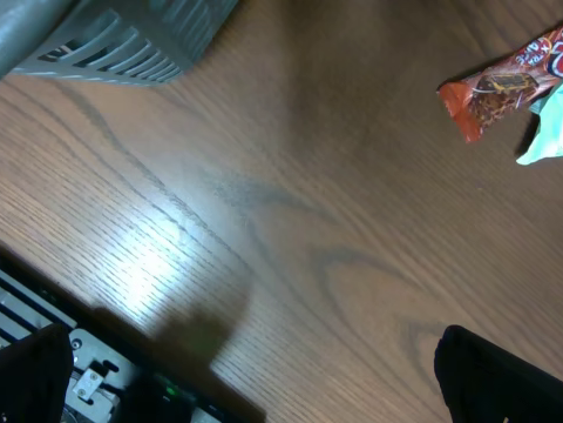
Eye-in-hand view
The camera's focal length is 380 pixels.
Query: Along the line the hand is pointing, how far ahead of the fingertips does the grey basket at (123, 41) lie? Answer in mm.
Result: 85 mm
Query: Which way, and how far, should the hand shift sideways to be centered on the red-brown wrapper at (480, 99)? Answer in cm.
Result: Right 18.4 cm
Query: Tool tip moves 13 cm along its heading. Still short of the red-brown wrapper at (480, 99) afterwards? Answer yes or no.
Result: Yes
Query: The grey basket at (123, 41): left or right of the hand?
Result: Left
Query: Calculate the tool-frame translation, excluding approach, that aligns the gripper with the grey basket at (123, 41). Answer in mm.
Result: Left 48 mm, up 67 mm
